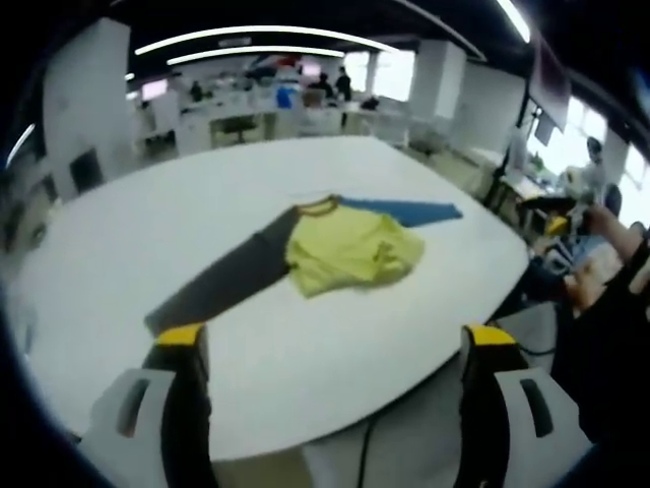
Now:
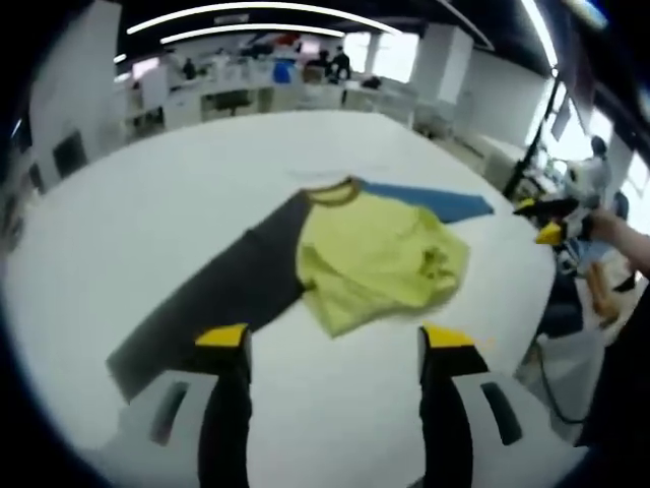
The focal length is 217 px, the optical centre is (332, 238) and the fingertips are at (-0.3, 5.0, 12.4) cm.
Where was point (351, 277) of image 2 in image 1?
[324, 261]
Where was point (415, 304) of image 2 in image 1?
[366, 278]
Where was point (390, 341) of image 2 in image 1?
[351, 303]
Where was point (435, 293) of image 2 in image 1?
[382, 271]
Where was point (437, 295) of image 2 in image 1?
[386, 273]
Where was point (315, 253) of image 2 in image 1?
[300, 246]
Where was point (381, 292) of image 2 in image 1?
[343, 270]
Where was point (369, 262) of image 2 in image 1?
[337, 252]
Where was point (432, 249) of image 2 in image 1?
[381, 242]
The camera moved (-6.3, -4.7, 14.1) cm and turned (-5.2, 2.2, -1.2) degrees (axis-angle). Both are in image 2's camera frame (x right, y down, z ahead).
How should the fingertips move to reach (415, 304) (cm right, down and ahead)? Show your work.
Match in image 1: (366, 278)
Lens distortion: too large to triangulate
Depth by eye ≈ 26.2 cm
Right of the camera ≈ 11.0 cm
Down from the camera ≈ 8.8 cm
Offset = (right, down, depth) - fingertips = (11.0, 8.8, 26.2) - (-0.3, 5.0, 12.4) = (11.3, 3.8, 13.8) cm
Is that point where the fingertips would close? no
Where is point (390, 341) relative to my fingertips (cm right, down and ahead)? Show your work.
Match in image 1: (351, 303)
Lens distortion: too large to triangulate
Depth by eye ≈ 24.7 cm
Right of the camera ≈ 7.4 cm
Down from the camera ≈ 13.1 cm
Offset = (right, down, depth) - fingertips = (7.4, 13.1, 24.7) - (-0.3, 5.0, 12.4) = (7.7, 8.1, 12.3) cm
Is that point where the fingertips would close? no
